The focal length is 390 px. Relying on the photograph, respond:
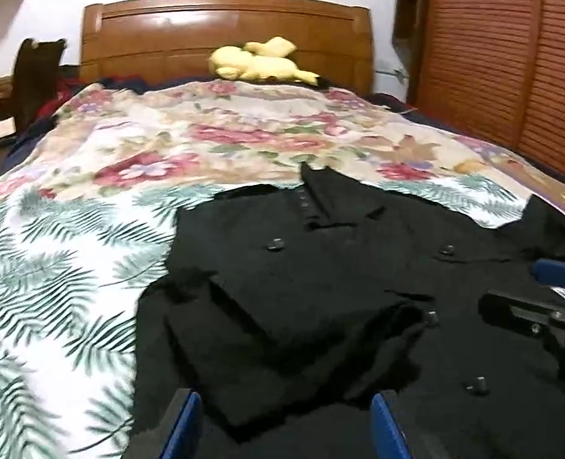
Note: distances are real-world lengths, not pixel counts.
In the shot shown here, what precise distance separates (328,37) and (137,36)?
896mm

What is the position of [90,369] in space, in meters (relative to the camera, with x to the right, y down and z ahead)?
(-0.144, 0.098, 0.257)

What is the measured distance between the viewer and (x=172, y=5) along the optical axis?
1630 mm

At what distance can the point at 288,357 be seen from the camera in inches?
9.39

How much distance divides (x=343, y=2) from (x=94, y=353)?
1.845 m

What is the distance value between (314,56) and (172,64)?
0.656 m

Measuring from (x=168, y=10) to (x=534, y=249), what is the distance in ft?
5.977

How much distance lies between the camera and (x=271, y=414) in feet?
0.723

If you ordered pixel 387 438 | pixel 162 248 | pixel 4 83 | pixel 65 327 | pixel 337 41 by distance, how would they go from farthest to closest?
pixel 337 41 → pixel 4 83 → pixel 162 248 → pixel 65 327 → pixel 387 438

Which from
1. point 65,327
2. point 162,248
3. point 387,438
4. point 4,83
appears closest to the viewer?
point 387,438

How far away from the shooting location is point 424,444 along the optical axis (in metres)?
0.078

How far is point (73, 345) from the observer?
10.93 inches

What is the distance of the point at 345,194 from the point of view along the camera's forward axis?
1.809ft

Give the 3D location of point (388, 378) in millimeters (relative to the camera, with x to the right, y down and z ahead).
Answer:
(75, 103, 259)

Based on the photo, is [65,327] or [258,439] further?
[65,327]

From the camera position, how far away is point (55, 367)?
253 mm

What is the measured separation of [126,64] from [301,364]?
1890mm

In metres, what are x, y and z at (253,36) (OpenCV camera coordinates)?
(-0.135, -0.904, 1.686)

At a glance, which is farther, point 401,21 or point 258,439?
point 401,21

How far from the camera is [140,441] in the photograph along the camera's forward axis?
3.12 inches

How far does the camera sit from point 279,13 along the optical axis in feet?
5.411

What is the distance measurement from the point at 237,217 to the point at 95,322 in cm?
20.8

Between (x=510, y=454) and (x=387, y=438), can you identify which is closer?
(x=387, y=438)
